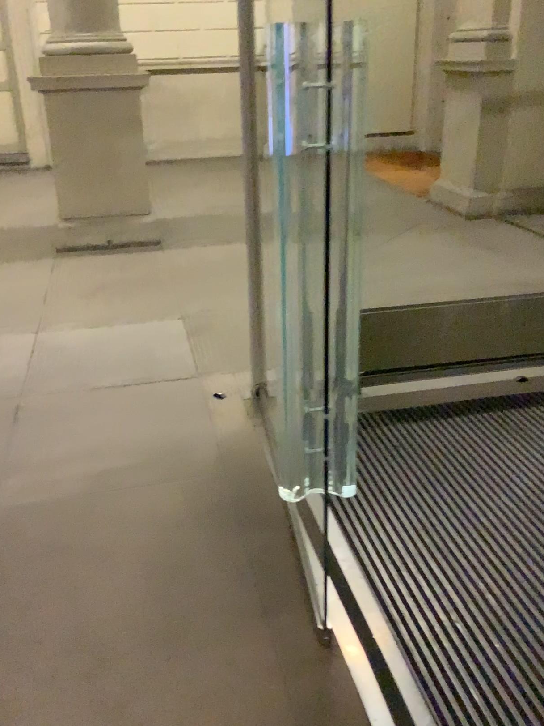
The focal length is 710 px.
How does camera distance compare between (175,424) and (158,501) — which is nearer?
(158,501)

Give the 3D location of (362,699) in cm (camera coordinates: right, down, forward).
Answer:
(22, 83, 179)

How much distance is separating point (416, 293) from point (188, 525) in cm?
270

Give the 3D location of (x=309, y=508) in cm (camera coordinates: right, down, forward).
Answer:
(13, 50, 247)

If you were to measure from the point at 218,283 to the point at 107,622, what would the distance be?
3.14 metres

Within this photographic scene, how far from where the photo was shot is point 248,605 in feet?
6.84

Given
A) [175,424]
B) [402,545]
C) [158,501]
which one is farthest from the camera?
[175,424]

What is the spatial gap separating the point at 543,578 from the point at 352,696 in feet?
2.41

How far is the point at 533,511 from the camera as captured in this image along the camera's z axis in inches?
97.3

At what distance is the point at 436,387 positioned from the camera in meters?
3.26

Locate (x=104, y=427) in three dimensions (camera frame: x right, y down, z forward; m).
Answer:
(-0.73, 0.28, 3.09)

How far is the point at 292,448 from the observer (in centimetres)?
204

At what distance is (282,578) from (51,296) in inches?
123

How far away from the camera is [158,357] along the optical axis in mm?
3789

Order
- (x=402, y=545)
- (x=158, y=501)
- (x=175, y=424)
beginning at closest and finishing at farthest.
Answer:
(x=402, y=545) < (x=158, y=501) < (x=175, y=424)

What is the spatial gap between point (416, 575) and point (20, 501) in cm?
141

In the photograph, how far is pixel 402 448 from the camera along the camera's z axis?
9.49 ft

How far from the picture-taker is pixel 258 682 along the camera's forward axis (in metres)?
1.84

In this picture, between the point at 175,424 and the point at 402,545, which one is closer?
the point at 402,545

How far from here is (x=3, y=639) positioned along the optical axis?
1980 mm

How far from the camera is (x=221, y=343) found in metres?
3.94

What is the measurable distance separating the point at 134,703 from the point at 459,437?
171cm
